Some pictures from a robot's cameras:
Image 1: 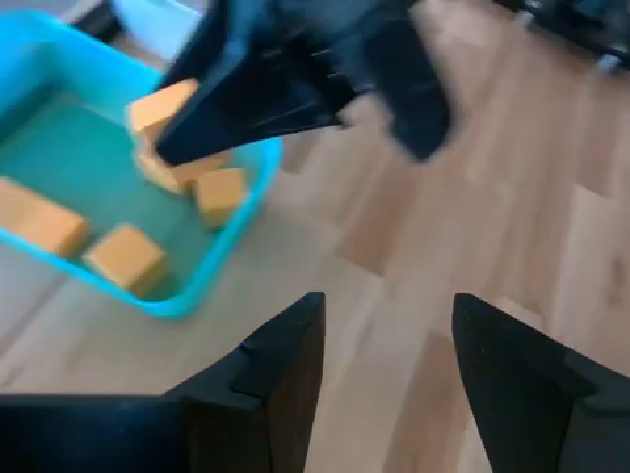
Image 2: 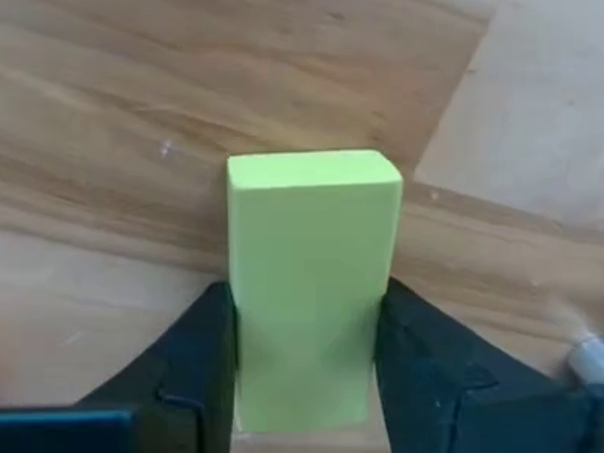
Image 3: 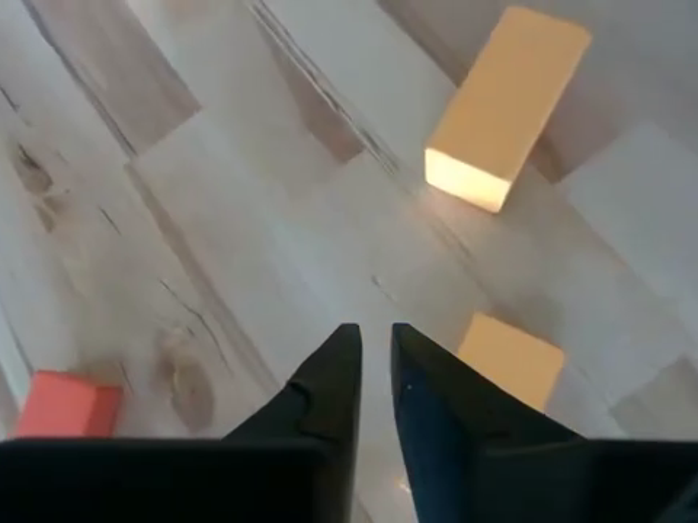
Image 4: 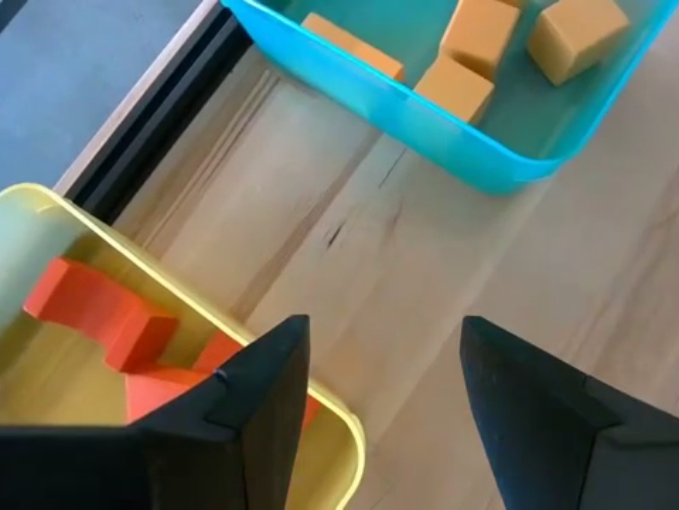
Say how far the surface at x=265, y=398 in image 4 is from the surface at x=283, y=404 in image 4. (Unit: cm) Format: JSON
{"answer_cm": 1}
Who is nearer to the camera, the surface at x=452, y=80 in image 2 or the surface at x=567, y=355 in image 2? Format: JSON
{"answer": "surface at x=452, y=80 in image 2"}
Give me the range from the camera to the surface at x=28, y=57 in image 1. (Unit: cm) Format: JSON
{"answer_cm": 29}
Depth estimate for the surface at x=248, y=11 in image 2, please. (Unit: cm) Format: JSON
{"answer_cm": 8}
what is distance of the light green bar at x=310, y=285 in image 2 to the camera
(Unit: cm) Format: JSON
{"answer_cm": 9}
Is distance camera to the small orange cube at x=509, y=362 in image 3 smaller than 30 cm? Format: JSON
{"answer": true}
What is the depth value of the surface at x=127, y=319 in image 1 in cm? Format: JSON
{"answer_cm": 27}
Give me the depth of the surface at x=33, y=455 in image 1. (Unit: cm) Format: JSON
{"answer_cm": 4}
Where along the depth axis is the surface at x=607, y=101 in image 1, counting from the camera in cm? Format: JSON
{"answer_cm": 43}
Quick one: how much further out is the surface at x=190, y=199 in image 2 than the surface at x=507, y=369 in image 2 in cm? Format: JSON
{"answer_cm": 2}
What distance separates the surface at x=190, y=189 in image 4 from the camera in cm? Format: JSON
{"answer_cm": 26}
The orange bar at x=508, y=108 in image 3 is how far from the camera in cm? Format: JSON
{"answer_cm": 15}
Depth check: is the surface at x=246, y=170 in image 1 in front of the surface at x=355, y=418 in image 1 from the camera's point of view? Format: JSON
{"answer": false}
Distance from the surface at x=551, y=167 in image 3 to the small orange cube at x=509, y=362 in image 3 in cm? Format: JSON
{"answer_cm": 8}
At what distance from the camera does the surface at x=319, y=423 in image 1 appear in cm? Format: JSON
{"answer_cm": 26}
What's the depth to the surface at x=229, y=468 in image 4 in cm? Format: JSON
{"answer_cm": 5}
